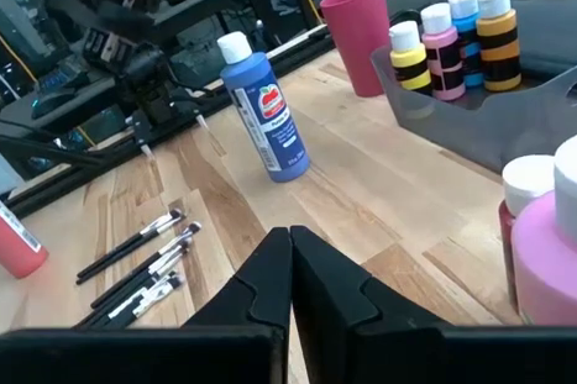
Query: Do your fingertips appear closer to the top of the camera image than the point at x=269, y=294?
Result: yes
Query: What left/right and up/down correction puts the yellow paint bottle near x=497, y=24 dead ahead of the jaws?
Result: right: 0.215 m / up: 0.056 m
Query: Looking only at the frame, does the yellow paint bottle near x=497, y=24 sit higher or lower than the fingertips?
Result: higher
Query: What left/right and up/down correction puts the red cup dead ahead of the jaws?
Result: right: 0.100 m / up: 0.074 m
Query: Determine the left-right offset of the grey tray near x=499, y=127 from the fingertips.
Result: right: 0.173 m
